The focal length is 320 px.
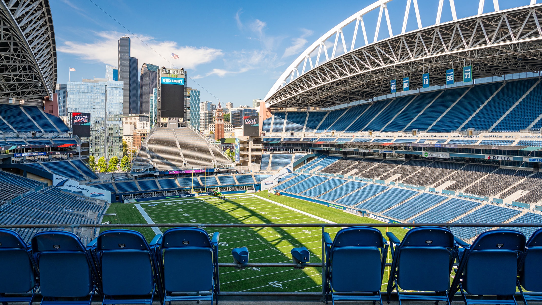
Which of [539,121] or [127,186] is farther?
[127,186]

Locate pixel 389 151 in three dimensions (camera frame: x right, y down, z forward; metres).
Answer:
(14.59, -0.05, 40.11)

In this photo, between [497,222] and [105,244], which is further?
[497,222]

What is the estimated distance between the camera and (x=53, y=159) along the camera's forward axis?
41.3 m

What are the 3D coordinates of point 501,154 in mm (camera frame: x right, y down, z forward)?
(20194, 159, 28840)

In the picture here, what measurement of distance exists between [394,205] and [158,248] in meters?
29.4

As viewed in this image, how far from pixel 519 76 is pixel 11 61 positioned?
48207mm

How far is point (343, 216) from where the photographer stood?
99.0 ft

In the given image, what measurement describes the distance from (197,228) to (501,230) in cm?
334

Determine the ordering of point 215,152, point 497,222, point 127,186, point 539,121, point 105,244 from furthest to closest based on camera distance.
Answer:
1. point 215,152
2. point 127,186
3. point 539,121
4. point 497,222
5. point 105,244

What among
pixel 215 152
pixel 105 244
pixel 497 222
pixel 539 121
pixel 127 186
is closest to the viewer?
pixel 105 244

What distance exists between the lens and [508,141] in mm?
28845

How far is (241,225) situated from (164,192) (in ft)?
138

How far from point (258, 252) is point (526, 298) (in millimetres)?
16716

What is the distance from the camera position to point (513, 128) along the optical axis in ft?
99.7

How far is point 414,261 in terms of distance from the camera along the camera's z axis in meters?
3.67

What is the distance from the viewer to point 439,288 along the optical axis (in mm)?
3662

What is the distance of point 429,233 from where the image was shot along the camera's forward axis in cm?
365

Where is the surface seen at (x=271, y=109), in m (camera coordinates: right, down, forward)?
(0.14, -7.93, 60.27)

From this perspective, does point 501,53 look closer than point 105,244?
No

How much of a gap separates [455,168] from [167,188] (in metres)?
34.4

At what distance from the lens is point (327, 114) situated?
5763 cm

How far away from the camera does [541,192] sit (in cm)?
2403
